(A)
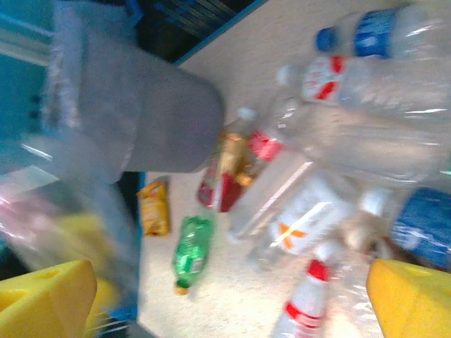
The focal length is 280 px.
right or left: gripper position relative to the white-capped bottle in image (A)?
left
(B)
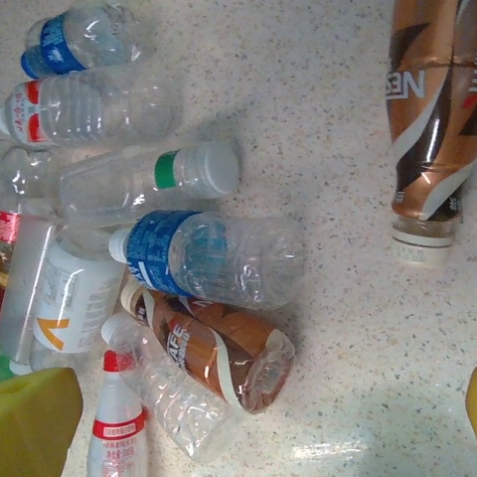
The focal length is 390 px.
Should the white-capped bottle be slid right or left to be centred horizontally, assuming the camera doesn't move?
right
